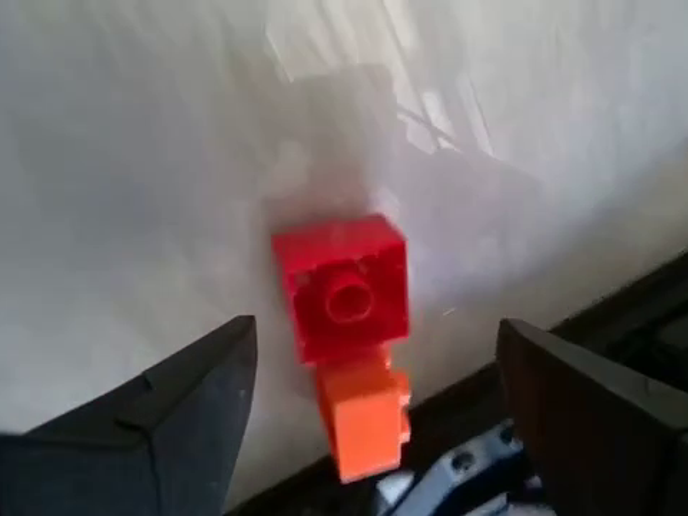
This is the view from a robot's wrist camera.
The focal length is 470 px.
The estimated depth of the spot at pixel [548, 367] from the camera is 9 centimetres.
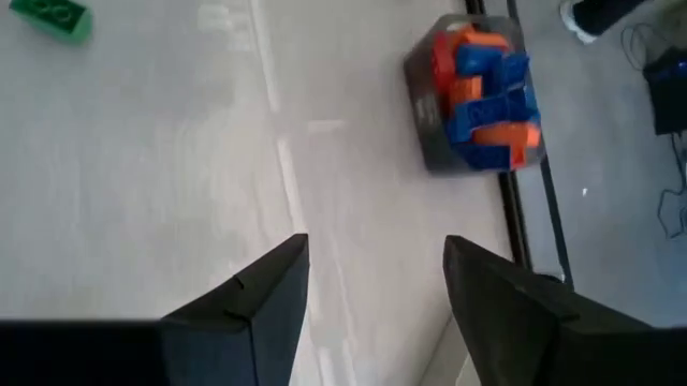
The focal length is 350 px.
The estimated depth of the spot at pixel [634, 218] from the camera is 201 centimetres.
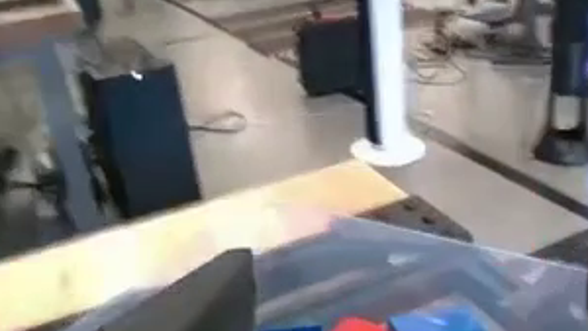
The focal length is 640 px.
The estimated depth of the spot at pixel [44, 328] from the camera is 33 centimetres.
